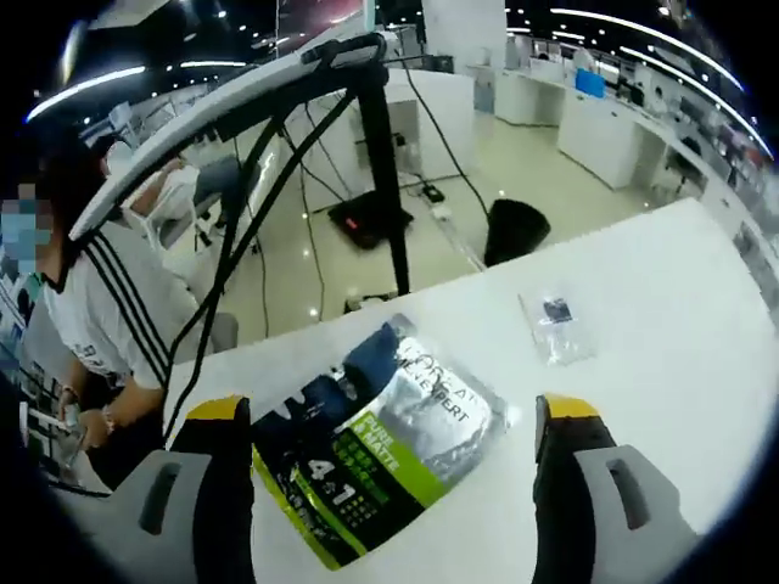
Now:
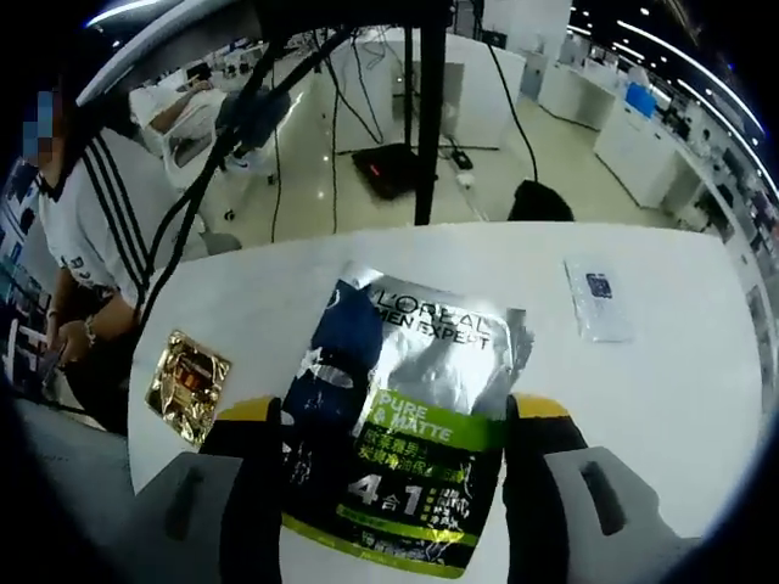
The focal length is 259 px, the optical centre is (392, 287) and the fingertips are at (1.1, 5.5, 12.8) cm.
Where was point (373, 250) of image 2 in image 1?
[349, 336]
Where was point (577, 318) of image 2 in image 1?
[536, 349]
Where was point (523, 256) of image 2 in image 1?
[481, 307]
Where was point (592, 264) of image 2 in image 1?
[548, 292]
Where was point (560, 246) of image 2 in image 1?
[514, 285]
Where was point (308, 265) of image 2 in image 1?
[300, 355]
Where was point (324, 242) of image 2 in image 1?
[310, 332]
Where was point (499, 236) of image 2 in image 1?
[458, 296]
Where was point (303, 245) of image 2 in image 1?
[293, 336]
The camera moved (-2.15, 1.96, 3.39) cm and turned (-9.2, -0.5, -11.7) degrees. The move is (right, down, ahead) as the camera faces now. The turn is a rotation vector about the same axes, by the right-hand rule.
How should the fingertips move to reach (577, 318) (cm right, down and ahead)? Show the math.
In image 1: (536, 349)
Lens distortion: too large to triangulate
Depth by eye: about 13.6 cm
Right of the camera: about 12.1 cm
Down from the camera: about 2.0 cm
Offset = (right, down, depth) - fingertips = (12.1, 2.0, 13.6) - (1.1, 5.5, 12.8) = (11.0, -3.5, 0.8) cm
Would the fingertips close on that exact spot? no
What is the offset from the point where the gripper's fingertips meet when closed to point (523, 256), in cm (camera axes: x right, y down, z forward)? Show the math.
In image 1: (481, 307)
Lens distortion: too large to triangulate
Depth by eye: about 16.0 cm
Right of the camera: about 9.1 cm
Down from the camera: about -2.2 cm
Offset = (right, down, depth) - fingertips = (9.1, -2.2, 16.0) - (1.1, 5.5, 12.8) = (8.0, -7.7, 3.2) cm
Would the fingertips close on that exact spot? no
